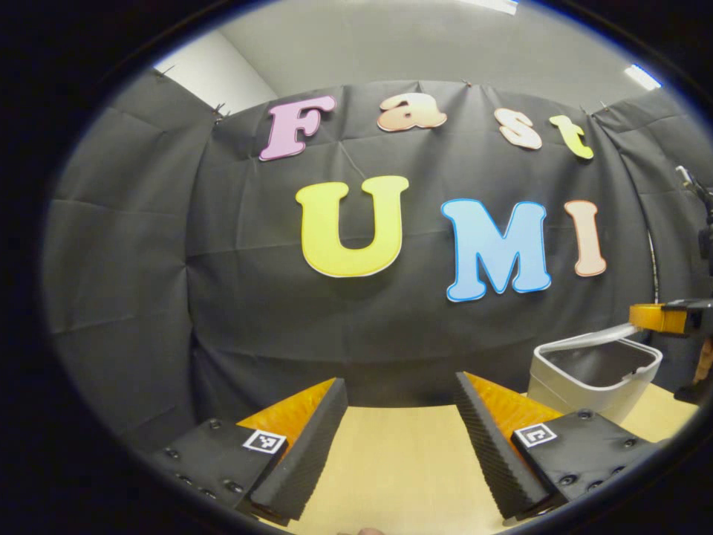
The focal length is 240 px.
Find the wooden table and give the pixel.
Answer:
[396,461]

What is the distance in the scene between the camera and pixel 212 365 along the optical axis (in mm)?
747

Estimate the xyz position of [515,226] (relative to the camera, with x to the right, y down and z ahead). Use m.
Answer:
(0.472, -0.148, 0.591)

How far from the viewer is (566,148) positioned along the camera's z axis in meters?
0.55

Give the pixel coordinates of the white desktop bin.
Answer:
[581, 393]

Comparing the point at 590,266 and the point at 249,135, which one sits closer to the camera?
the point at 590,266

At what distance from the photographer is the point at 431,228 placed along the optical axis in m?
0.63

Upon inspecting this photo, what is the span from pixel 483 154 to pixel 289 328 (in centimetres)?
88.0

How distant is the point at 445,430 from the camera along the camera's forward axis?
0.45 m

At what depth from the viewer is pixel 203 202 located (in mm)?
757

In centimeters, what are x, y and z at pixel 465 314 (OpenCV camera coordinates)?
(30.7, 15.3, 61.3)

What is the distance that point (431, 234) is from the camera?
63.3 centimetres

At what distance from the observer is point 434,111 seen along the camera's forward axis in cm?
62.7

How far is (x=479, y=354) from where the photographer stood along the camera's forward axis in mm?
601

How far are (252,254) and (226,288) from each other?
170 mm

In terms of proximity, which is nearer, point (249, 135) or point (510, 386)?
point (510, 386)

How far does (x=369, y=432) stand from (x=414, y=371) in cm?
25.2

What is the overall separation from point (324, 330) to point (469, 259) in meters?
0.48
